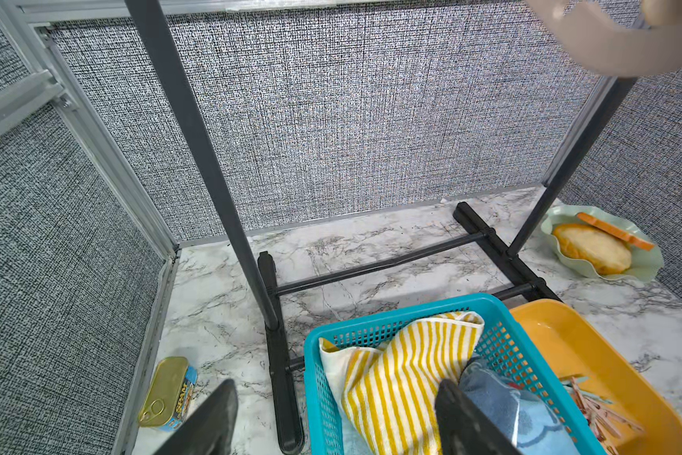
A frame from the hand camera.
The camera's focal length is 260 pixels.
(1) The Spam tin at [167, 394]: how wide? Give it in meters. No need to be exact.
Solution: That'd be about 0.07 meters.
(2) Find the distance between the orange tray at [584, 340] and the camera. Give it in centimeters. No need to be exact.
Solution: I'd say 47 centimeters.
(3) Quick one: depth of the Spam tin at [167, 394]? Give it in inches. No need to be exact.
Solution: Estimated at 16 inches.
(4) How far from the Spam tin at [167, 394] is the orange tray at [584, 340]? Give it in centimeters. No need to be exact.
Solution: The distance is about 71 centimeters.
